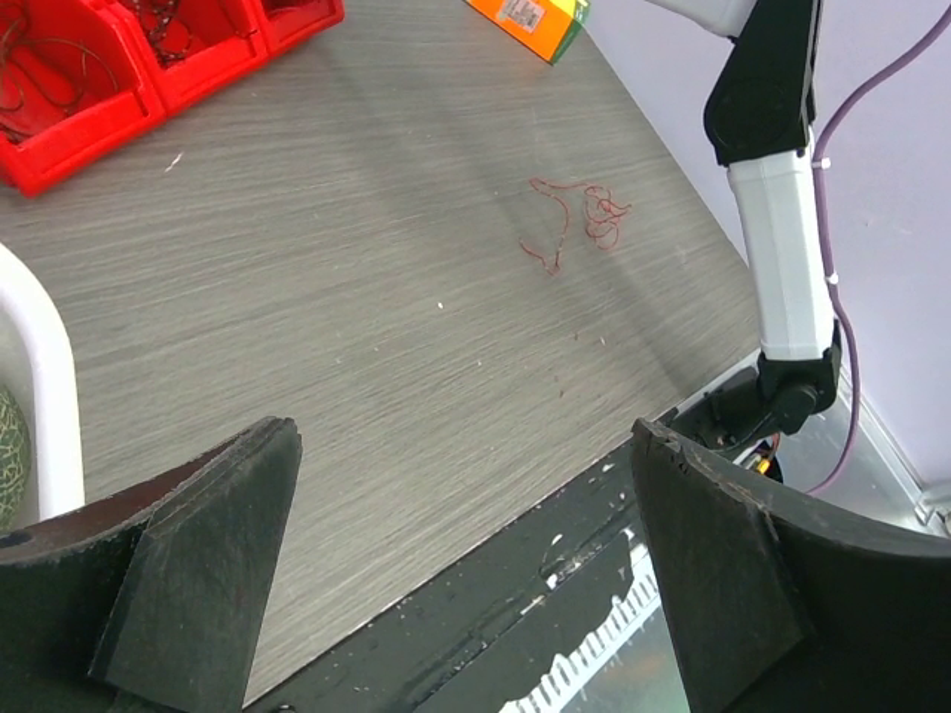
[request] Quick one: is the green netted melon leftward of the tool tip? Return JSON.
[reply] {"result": true}
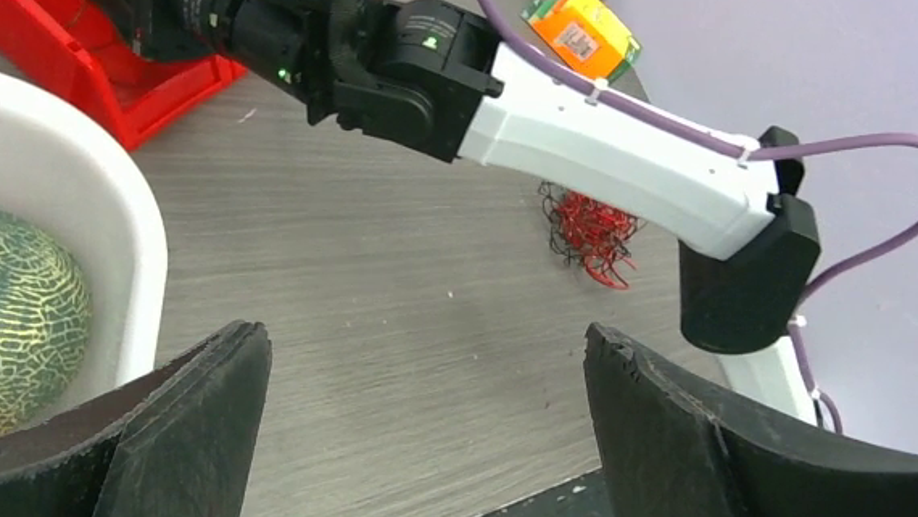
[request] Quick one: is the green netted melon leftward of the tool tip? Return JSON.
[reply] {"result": true}
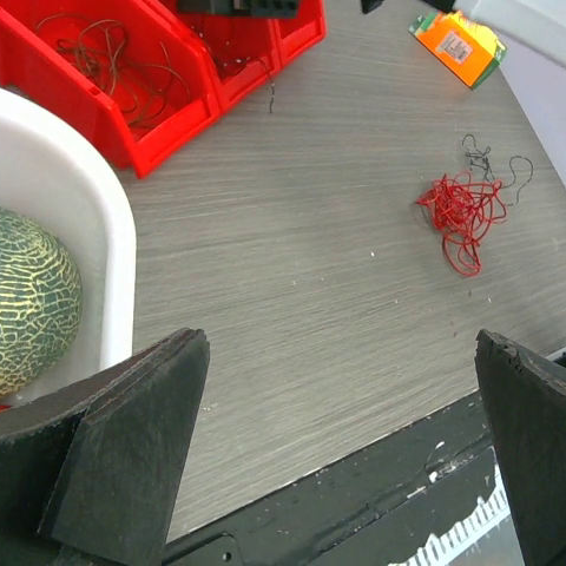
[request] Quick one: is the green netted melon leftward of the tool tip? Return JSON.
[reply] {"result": true}
